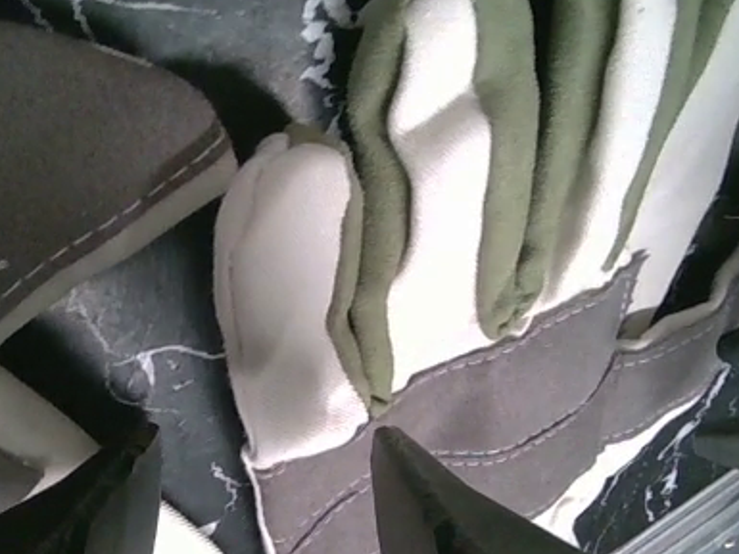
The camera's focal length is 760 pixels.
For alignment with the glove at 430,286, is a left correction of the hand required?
No
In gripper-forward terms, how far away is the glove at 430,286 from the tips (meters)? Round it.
Approximately 0.02 m
